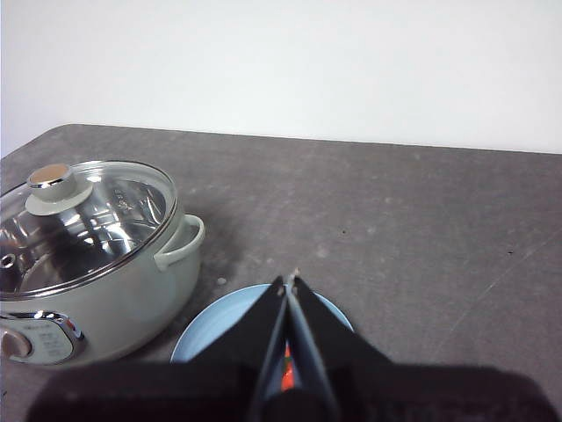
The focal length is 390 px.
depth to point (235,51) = 30.7 in
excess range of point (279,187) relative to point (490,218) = 4.3 in
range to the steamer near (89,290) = 14.6 in
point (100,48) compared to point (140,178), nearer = point (140,178)
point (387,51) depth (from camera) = 27.7 in
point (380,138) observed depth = 31.8 in
